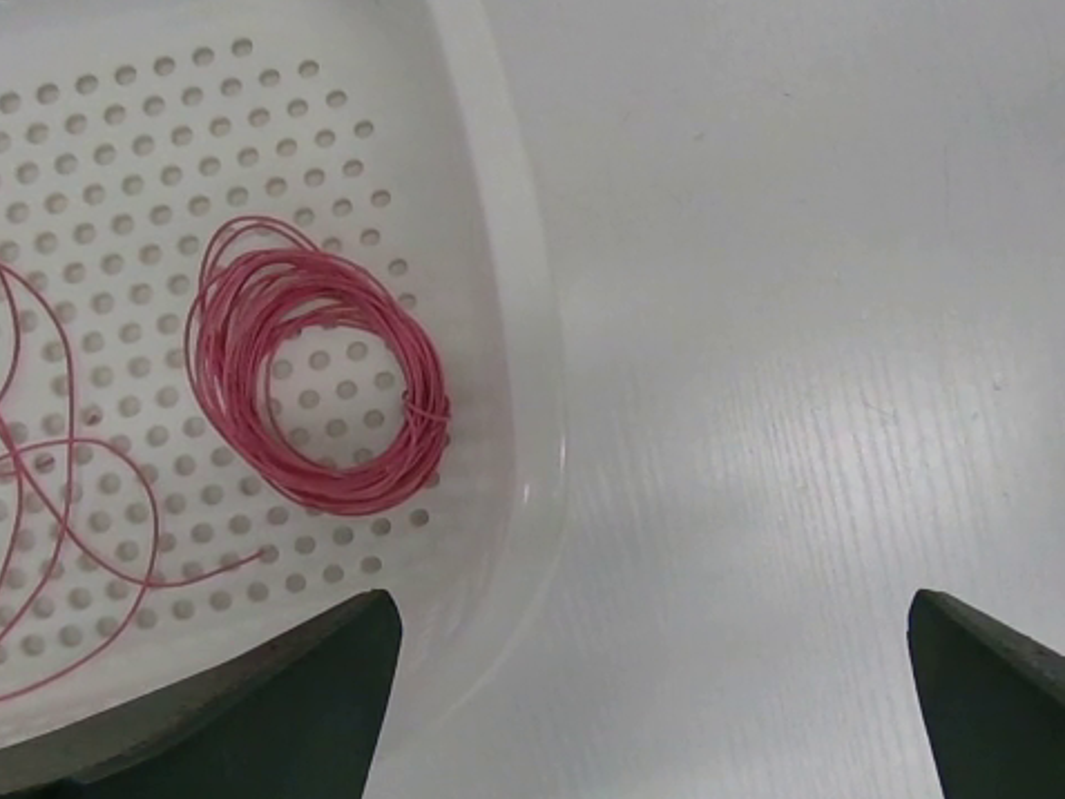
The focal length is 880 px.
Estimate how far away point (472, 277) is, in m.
0.262
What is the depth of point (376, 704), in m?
0.140
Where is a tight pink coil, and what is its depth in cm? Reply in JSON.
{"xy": [280, 291], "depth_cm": 25.4}
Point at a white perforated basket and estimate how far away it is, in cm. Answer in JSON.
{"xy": [130, 106], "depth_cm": 26.0}
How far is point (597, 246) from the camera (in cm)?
26.8
